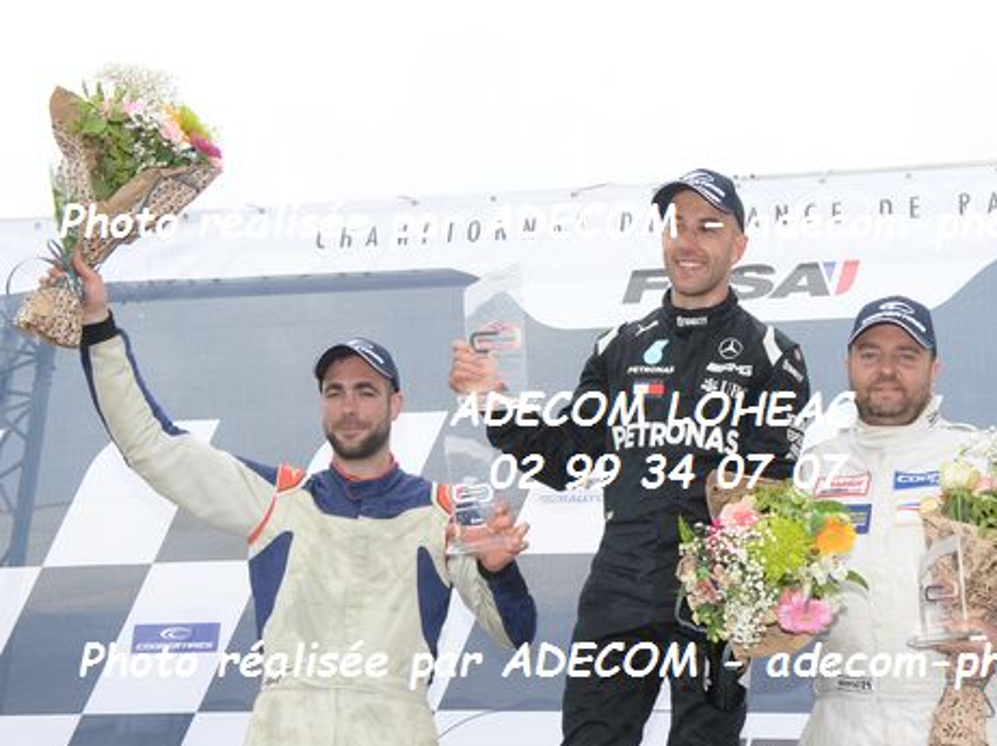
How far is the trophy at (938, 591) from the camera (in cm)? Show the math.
Opposite edges: (942, 536), (942, 645)
True size ≈ 18.7 cm
Apparent size = 645 - 536 = 109 px
Focal length ≈ 1730 px
Distance = focal length * true size / apparent size = 1730 * 18.7 / 109 = 296.8 cm
